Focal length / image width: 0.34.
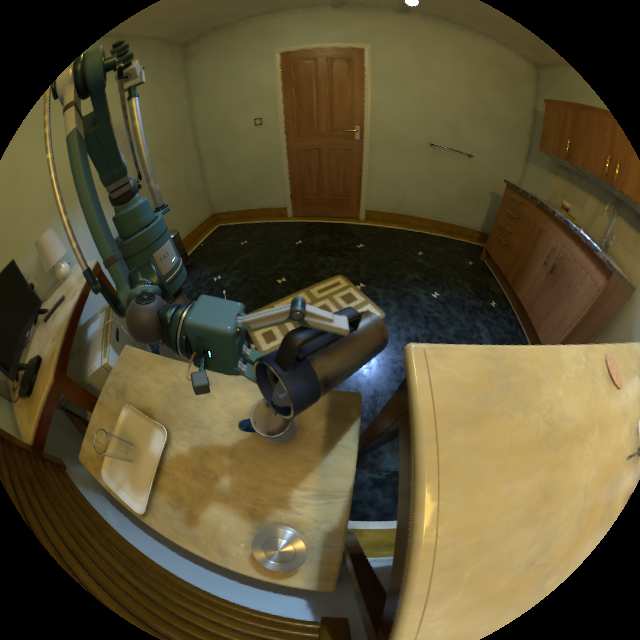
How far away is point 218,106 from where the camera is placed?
1.29 m

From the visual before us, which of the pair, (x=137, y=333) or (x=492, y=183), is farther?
(x=492, y=183)

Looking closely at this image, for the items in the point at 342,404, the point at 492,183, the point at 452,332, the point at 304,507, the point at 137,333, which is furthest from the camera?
the point at 492,183

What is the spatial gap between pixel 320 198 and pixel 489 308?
2006 millimetres

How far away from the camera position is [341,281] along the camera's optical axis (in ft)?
4.97

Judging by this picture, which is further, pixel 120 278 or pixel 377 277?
pixel 377 277

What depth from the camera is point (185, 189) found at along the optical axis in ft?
5.76

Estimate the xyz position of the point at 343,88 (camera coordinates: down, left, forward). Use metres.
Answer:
(-2.153, -0.219, 1.157)

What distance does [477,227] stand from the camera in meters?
1.97

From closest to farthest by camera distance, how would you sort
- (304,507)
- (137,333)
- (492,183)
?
(137,333), (304,507), (492,183)

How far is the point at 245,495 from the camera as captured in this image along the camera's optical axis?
1.052 feet

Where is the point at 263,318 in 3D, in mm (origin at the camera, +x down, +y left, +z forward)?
(-2, 72, 269)

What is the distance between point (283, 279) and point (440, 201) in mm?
1928

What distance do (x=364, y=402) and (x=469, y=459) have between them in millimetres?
855

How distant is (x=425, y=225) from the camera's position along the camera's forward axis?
84.06 inches

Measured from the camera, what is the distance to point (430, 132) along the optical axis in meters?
1.33

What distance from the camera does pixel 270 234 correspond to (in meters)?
2.06

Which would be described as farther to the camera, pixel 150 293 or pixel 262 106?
pixel 262 106

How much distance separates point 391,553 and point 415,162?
2833 millimetres

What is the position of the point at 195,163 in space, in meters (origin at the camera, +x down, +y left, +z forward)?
(-1.830, 1.456, 1.752)

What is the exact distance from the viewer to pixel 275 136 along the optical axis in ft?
5.30

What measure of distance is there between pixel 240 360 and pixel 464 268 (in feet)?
6.75

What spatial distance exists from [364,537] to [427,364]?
2.932 feet
